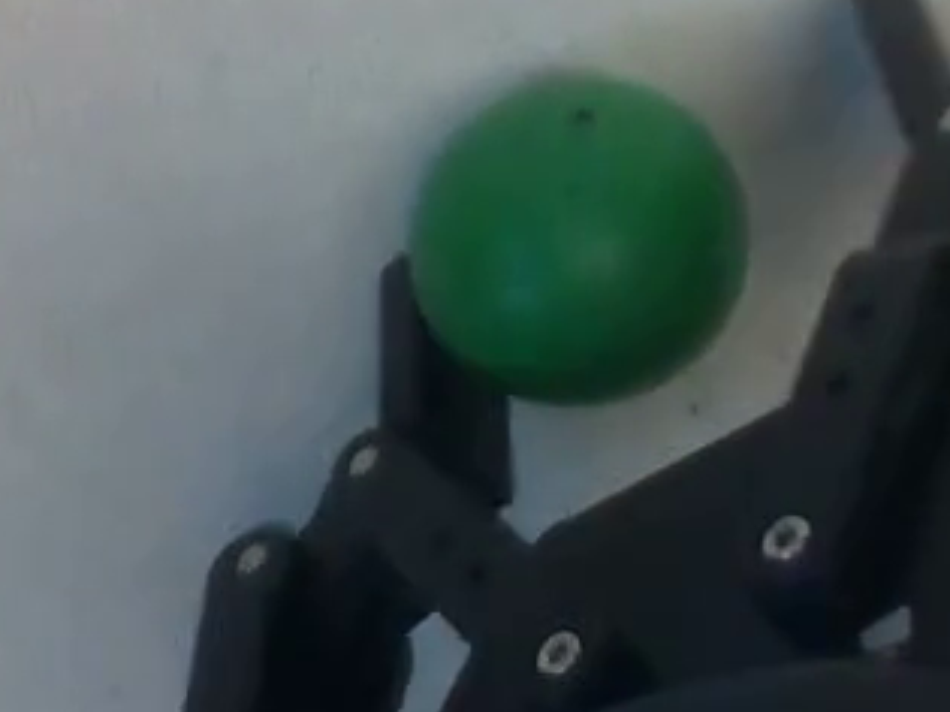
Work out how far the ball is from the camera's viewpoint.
0.22 m.
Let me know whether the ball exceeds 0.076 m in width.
No.
